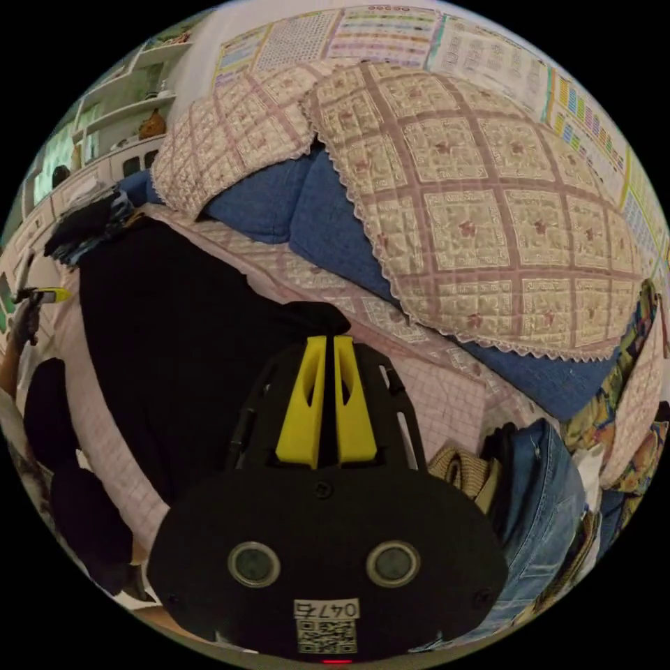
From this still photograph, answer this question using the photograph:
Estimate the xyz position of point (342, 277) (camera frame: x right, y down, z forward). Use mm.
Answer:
(18, -164, 510)

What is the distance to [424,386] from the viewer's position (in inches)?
13.76

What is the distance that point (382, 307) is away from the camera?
47.4 centimetres

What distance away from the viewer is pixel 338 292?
47.4cm

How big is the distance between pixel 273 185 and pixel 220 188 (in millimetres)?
183

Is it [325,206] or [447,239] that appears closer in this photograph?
[447,239]

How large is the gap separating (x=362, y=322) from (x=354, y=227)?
0.20 metres

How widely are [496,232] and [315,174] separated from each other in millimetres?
425

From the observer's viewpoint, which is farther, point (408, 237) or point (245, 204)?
point (245, 204)

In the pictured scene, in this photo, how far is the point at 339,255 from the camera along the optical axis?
0.42m

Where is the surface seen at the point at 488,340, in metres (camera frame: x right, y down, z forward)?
(0.317, 0.004, 0.333)

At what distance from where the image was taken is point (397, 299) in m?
0.40

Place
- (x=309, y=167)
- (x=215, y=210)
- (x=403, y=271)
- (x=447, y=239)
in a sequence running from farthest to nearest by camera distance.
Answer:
(x=215, y=210)
(x=309, y=167)
(x=403, y=271)
(x=447, y=239)

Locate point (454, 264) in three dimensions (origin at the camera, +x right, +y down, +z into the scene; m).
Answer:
(0.219, -0.136, 0.307)

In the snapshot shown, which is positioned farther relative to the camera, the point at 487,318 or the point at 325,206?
the point at 325,206

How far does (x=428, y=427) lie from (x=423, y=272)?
0.28m

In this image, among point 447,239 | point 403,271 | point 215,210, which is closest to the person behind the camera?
point 447,239

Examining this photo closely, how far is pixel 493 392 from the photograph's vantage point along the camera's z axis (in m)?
0.39

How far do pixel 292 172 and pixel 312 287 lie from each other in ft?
1.12

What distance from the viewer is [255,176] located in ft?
1.35

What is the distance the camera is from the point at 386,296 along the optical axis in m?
0.44

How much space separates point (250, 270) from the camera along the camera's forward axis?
1.470 ft

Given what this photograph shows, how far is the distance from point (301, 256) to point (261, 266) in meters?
0.12
